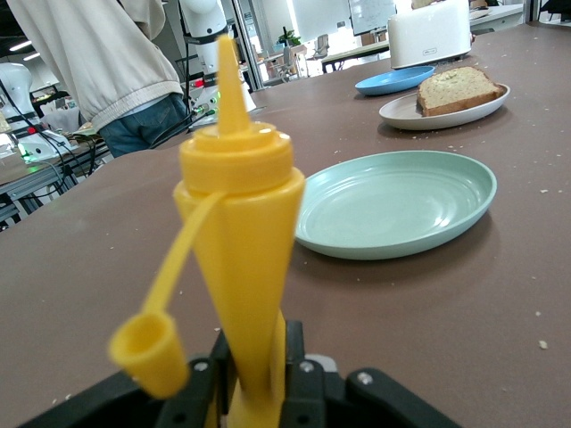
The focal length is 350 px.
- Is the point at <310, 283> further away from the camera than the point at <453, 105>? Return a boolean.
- False
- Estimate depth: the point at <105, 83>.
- About 39.3 inches
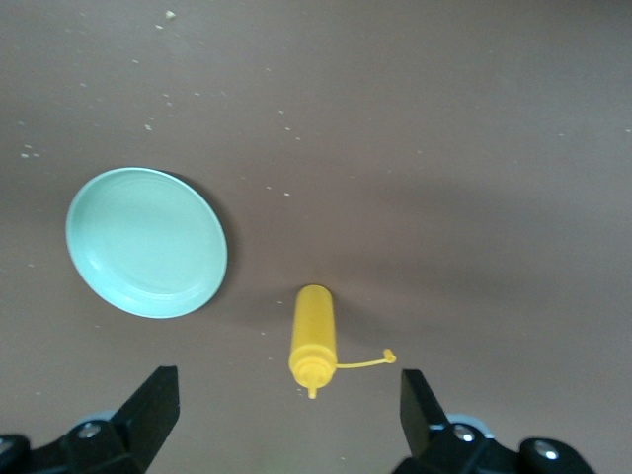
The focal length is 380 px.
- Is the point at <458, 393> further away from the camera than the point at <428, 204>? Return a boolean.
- True
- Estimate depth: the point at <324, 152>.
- About 17.7 inches
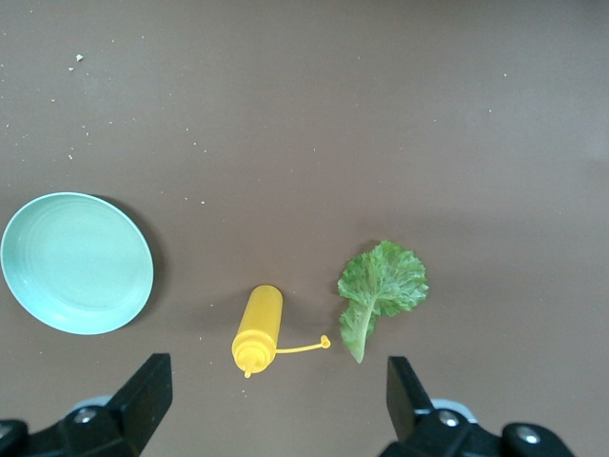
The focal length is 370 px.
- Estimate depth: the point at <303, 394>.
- About 22.3 inches
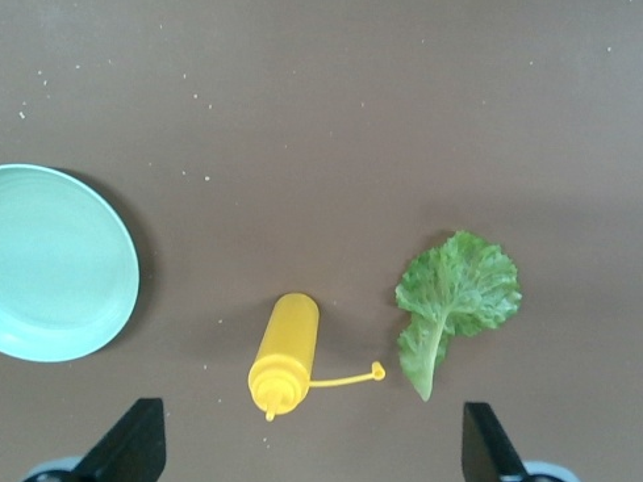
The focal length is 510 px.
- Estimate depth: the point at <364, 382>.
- About 21.7 inches
